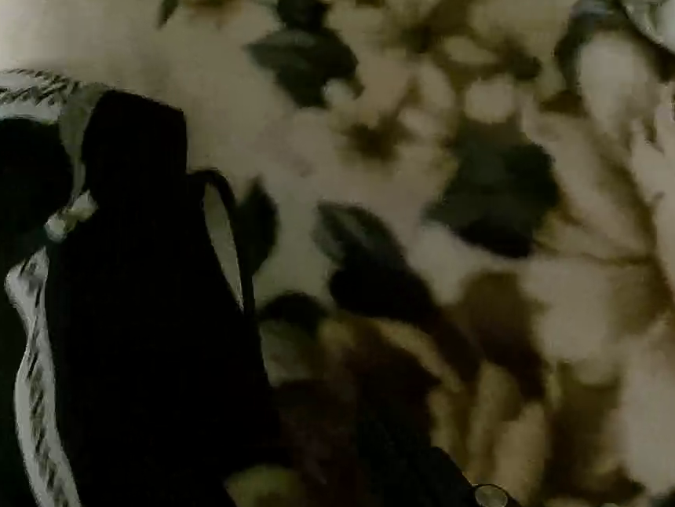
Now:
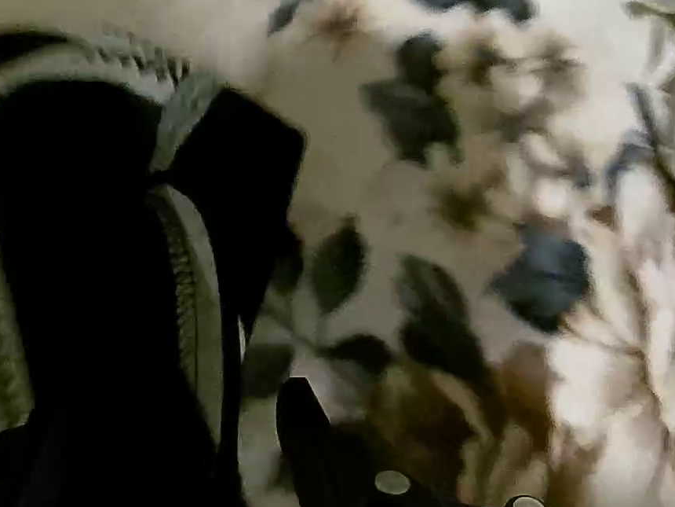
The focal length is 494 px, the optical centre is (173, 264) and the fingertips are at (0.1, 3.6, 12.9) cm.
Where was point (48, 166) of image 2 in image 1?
out of view
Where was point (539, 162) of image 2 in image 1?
[463, 65]
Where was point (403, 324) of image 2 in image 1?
[329, 275]
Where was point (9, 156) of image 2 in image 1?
out of view
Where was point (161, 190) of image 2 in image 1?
[84, 199]
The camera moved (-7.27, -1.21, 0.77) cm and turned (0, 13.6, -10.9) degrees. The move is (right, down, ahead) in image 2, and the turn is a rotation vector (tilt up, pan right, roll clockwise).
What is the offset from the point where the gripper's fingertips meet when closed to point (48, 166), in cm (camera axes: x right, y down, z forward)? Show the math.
In image 1: out of view, so can't triangulate
Depth ~ 17.7 cm
Right of the camera ~ -4.7 cm
Down from the camera ~ -3.6 cm
From the fingertips = (right, down, depth) - fingertips = (-4.7, -3.6, 17.7) - (0.1, 3.6, 12.9) = (-4.8, -7.2, 4.8) cm
Would closing now pinch that exact spot? no
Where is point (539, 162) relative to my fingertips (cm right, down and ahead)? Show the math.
In image 1: (463, 65)
Lens distortion: too large to triangulate
Depth ~ 15.9 cm
Right of the camera ~ 15.2 cm
Down from the camera ~ -4.2 cm
From the fingertips = (right, down, depth) - fingertips = (15.2, -4.2, 15.9) - (0.1, 3.6, 12.9) = (15.1, -7.8, 3.0) cm
Would closing now pinch that exact spot? no
